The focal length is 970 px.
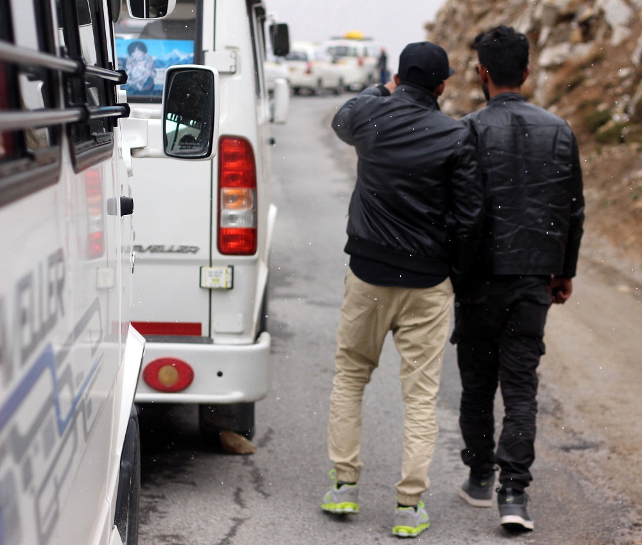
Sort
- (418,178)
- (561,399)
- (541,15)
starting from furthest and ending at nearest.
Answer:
(541,15) > (561,399) > (418,178)

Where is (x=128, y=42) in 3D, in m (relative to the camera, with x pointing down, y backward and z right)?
(-1.08, -4.58, -0.91)

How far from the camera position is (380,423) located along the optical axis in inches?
227

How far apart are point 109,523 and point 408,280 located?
2013 mm

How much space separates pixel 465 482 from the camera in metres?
4.73

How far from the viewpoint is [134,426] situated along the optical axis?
10.9 feet

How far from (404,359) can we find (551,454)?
1.41 meters

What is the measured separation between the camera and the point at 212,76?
3562 millimetres

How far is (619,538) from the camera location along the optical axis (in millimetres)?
4207

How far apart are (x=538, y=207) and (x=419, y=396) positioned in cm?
97

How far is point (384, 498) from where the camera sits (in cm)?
466

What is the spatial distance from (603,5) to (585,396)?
1314 centimetres

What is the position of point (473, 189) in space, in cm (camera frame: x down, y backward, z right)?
(-34, -405, 63)

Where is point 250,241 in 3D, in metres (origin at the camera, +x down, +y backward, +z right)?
(-0.14, -4.47, -0.33)

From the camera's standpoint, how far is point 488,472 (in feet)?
15.1

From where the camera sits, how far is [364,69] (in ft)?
136

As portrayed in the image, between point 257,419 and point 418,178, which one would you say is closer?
point 418,178

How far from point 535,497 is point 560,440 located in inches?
34.0

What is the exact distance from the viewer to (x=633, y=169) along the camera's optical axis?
12.7 meters

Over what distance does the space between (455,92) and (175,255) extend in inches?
850

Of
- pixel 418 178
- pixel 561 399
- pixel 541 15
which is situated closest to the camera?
pixel 418 178

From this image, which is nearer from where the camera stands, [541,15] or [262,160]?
[262,160]

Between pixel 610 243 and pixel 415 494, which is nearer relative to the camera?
pixel 415 494
